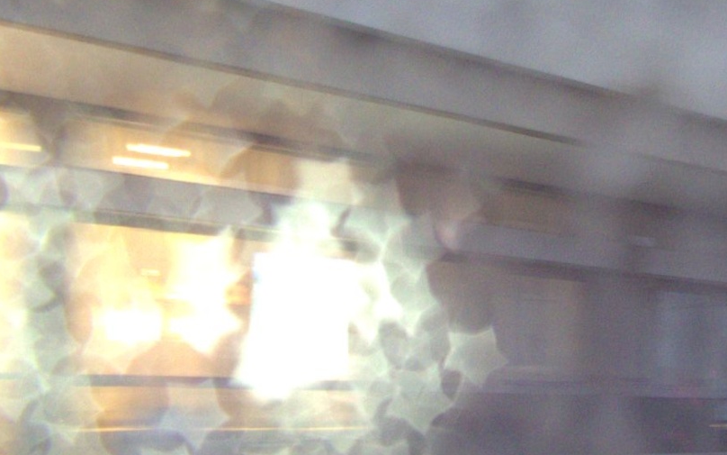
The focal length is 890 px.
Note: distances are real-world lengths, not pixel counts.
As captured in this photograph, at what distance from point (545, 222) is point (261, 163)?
343 centimetres

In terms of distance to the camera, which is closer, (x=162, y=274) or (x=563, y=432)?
(x=162, y=274)

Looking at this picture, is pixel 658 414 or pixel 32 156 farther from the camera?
pixel 658 414

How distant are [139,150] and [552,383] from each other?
16.9 feet

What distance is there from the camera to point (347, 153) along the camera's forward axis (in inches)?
357

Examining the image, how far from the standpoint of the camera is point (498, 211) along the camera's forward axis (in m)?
9.85

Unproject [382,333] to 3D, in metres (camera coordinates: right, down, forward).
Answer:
(0.18, 0.99, 8.55)

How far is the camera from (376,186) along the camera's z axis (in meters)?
8.98

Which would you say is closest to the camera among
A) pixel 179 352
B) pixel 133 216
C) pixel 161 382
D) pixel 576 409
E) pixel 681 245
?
pixel 161 382

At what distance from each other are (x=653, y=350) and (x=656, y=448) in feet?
4.28

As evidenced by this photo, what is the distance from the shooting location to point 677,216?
38.5 feet

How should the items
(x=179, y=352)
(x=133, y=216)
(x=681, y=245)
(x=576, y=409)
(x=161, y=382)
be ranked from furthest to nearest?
(x=681, y=245) → (x=576, y=409) → (x=179, y=352) → (x=133, y=216) → (x=161, y=382)

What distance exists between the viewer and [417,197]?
9.49m

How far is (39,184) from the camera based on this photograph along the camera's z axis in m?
7.10

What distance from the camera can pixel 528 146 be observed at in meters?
8.81

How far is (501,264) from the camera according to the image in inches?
384

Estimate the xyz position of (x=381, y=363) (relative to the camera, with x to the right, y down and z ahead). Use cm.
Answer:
(17, 126, 854)

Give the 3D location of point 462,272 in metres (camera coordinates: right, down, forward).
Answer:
(1.08, 0.49, 9.85)

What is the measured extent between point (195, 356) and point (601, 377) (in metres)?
4.82

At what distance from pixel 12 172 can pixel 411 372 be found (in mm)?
4374

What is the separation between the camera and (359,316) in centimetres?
879

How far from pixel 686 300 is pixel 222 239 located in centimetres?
660

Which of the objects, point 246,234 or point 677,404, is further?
point 677,404
